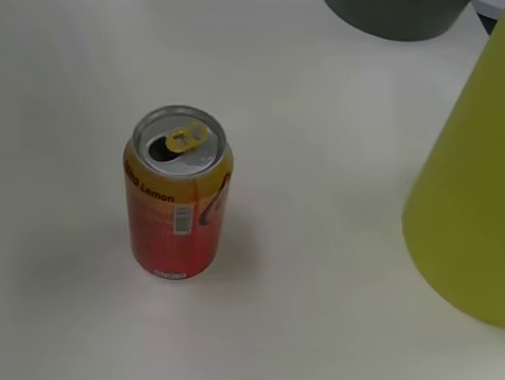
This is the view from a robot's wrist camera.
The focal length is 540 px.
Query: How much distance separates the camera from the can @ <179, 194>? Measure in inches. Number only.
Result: 11.8
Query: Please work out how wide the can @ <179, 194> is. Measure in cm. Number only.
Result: 6.0
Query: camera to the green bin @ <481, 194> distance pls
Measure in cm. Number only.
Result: 33.4
